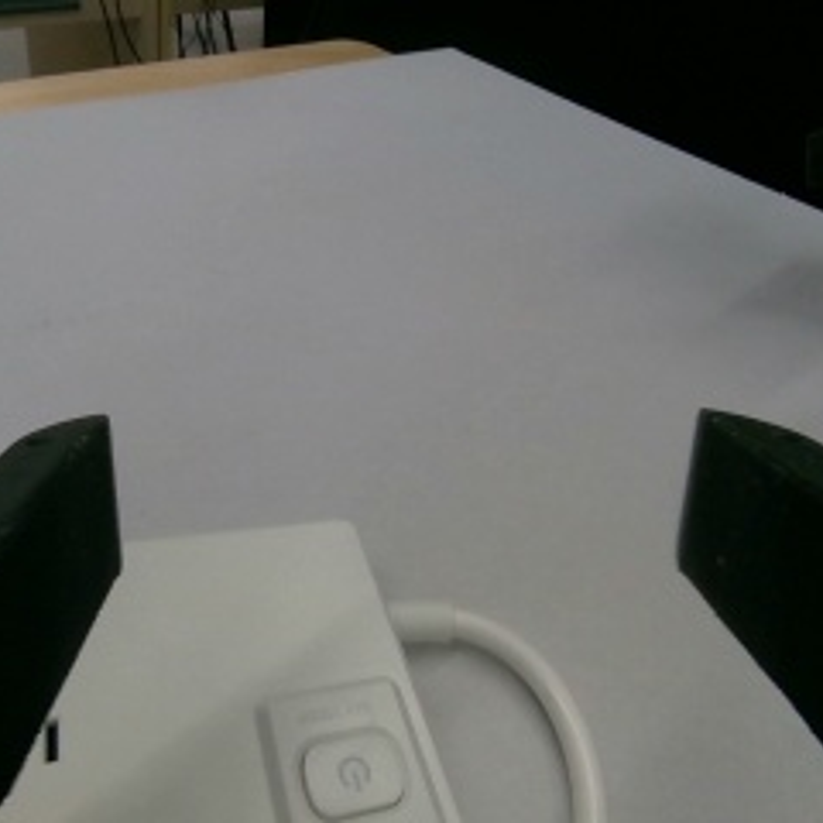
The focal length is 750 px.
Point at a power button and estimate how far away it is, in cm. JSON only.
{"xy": [344, 773], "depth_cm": 13.5}
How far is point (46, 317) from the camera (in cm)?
26.3
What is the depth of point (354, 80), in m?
0.49
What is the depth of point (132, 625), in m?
0.15
